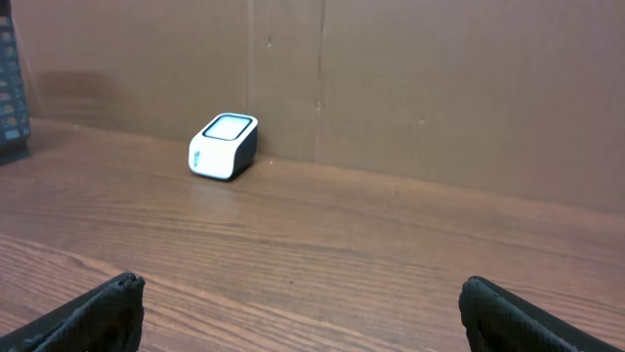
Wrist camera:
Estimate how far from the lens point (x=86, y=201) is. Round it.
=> About 19 inches from the camera.
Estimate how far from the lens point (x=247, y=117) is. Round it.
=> About 24 inches from the camera.
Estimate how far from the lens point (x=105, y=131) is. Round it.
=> About 30 inches from the camera.
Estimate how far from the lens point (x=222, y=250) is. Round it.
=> About 15 inches from the camera.
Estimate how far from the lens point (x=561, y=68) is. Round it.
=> About 19 inches from the camera.
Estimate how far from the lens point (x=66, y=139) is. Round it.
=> About 28 inches from the camera.
